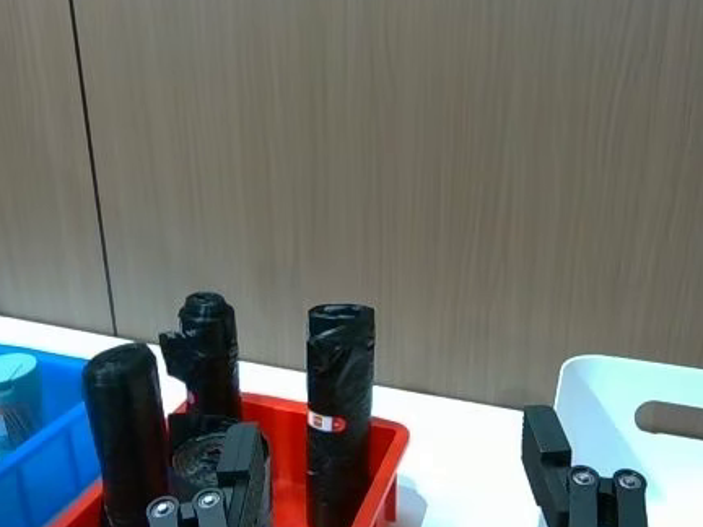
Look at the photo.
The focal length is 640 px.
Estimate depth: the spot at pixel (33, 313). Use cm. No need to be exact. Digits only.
79
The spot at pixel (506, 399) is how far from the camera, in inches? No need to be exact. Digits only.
24
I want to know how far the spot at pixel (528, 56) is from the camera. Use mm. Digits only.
504
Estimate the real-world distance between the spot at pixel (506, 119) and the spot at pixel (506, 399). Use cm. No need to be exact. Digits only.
27
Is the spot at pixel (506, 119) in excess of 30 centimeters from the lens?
Yes
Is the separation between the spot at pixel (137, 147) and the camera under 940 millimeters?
Yes
